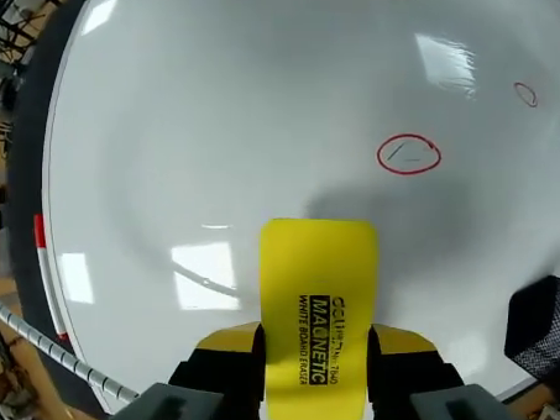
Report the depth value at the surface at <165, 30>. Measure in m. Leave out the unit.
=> 0.182
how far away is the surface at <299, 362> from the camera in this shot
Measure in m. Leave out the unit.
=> 0.090
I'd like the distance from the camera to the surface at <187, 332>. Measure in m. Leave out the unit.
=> 0.179
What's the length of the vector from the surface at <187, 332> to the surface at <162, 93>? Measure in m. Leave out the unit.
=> 0.188
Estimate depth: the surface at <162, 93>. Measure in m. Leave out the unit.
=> 0.180
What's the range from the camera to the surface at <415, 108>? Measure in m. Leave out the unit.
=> 0.159
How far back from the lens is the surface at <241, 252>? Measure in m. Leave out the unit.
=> 0.173
